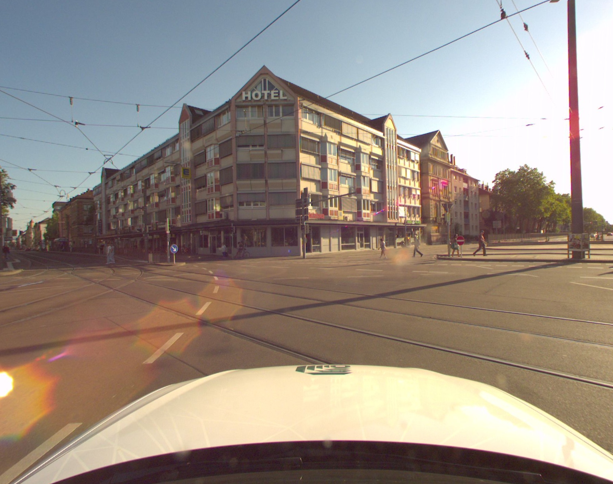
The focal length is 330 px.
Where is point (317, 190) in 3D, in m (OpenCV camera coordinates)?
(1.27, -5.75, 37.23)

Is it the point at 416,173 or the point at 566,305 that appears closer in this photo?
the point at 566,305

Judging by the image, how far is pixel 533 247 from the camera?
32.3 m

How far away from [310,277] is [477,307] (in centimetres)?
749

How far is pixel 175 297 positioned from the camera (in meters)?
9.88

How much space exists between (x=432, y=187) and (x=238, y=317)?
60108 mm

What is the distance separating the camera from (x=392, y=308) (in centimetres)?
751

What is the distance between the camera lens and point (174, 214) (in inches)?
1909

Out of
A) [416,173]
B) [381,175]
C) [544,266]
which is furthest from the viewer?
[416,173]

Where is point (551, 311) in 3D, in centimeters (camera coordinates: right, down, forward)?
(492, 138, 652)

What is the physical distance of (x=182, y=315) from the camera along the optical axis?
24.7ft

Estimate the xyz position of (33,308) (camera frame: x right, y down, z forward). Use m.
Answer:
(-7.14, 1.72, 9.05)

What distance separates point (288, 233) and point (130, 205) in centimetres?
3683

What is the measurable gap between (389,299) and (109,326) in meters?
6.32

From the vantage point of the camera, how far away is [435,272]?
14.0 meters

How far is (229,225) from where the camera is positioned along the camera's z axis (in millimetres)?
34885

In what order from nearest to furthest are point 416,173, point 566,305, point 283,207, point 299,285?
point 566,305 → point 299,285 → point 283,207 → point 416,173

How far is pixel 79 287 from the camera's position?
13.3 metres

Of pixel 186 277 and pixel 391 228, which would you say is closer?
pixel 186 277

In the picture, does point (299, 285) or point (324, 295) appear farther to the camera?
point (299, 285)

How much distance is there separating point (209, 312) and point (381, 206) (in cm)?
4222

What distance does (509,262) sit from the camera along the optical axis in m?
17.1

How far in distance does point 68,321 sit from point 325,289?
21.8 feet
